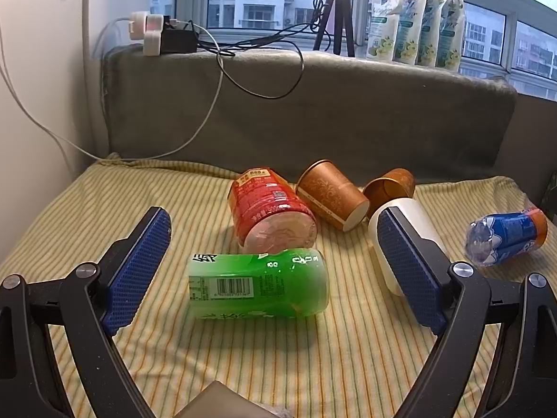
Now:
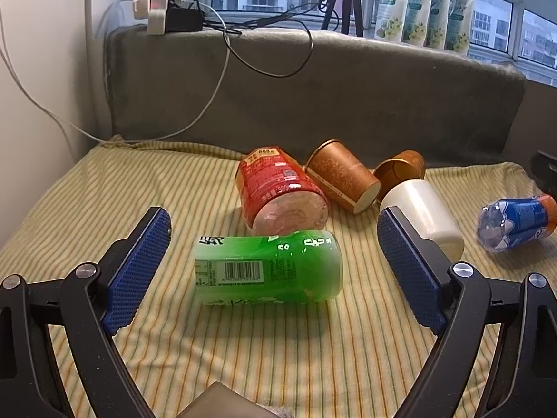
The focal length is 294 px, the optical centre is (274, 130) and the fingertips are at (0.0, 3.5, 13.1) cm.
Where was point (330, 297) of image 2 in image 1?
[318, 312]
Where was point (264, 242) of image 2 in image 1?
[255, 259]
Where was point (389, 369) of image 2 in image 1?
[375, 380]
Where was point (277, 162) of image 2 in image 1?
[267, 183]
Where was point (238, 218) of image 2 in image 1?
[231, 236]
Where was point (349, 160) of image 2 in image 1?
[339, 179]
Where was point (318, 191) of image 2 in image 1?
[307, 211]
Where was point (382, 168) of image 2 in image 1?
[372, 186]
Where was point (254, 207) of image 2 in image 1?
[245, 226]
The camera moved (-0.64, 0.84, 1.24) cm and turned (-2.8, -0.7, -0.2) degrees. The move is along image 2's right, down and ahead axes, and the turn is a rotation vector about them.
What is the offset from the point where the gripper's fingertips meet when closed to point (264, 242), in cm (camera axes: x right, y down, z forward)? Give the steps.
In image 1: (255, 259)
Lens distortion: small
Corrected for the turn = (255, 259) rotated by (2.8, 0.7, 0.2) degrees = (259, 242)
Parallax in x = 259 − 264 = -5 px, too small to triangulate
Depth by eye ≈ 22.7 cm
Right of the camera ≈ -0.8 cm
Down from the camera ≈ 9.1 cm
From the fingertips = (right, down, depth) − fingertips = (-0.8, 9.1, 22.7) − (0.0, 3.5, 13.1) = (-0.8, 5.6, 9.6) cm
Between the fingers? no
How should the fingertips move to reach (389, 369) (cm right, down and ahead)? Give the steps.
In image 1: (375, 380)
Lens distortion: too large to triangulate
Depth by eye ≈ 15.8 cm
Right of the camera ≈ 8.9 cm
Down from the camera ≈ 18.6 cm
From the fingertips = (right, down, depth) − fingertips = (8.9, 18.6, 15.8) − (0.0, 3.5, 13.1) = (8.9, 15.1, 2.7) cm
Between the fingers? no
